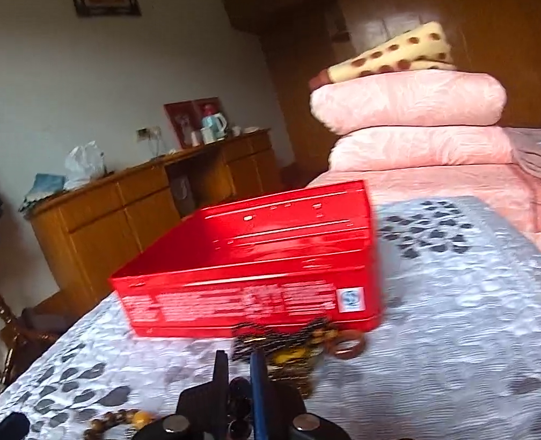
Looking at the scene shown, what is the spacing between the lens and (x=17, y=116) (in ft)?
5.050

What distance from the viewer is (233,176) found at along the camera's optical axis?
101.75 inches

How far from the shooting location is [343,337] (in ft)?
0.720

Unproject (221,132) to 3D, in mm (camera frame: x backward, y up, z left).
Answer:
(-2579, 712, 376)

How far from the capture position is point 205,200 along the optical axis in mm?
2398

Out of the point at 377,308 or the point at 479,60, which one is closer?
the point at 377,308

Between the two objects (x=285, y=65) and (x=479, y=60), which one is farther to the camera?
(x=285, y=65)

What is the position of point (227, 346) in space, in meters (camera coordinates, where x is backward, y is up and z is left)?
(-0.254, -0.103, 0.035)

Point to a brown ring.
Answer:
[346,345]

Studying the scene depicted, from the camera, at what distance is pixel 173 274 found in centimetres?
25.8

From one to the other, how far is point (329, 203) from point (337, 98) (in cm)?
71.2

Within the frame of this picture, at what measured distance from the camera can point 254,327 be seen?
9.80 inches

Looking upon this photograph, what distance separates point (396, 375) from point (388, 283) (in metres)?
0.121

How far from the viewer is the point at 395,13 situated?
8.983ft

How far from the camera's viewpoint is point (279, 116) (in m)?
4.252

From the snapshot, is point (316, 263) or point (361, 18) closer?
point (316, 263)

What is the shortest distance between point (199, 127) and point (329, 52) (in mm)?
1943

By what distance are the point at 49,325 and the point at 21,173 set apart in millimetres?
951
